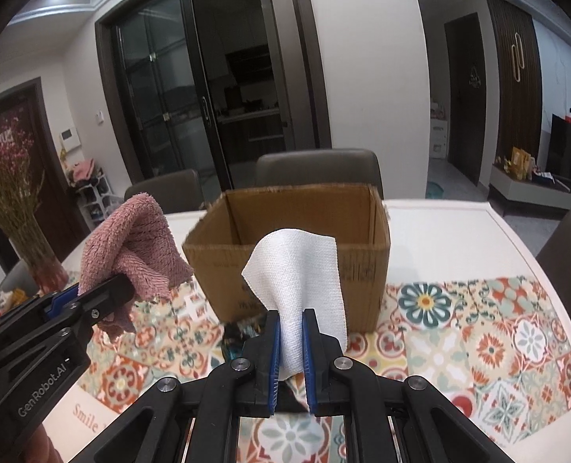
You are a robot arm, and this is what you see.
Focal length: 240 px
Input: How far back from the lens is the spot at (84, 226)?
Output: 164.9 centimeters
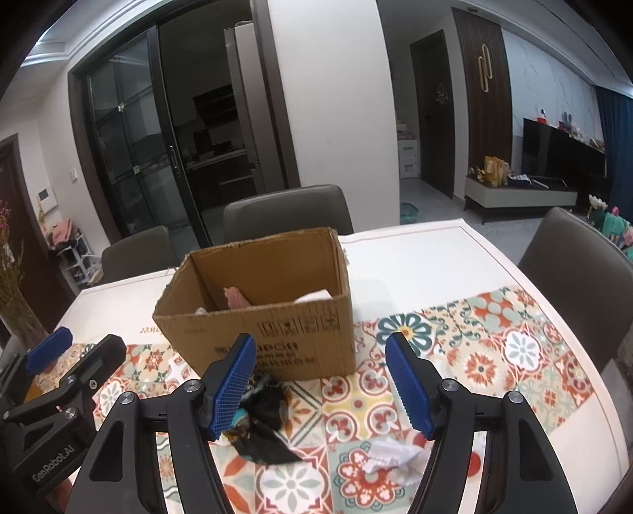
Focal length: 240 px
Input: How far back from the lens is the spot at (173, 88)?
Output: 223.5 centimeters
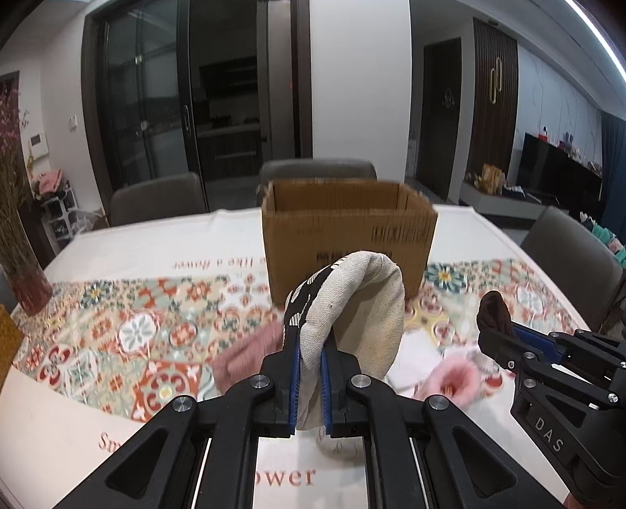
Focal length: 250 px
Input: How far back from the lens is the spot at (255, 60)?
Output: 254.7 centimeters
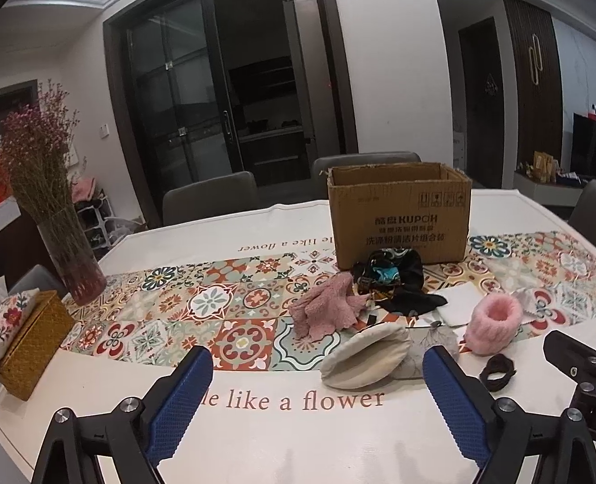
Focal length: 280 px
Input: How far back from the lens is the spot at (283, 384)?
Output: 29.1 centimeters
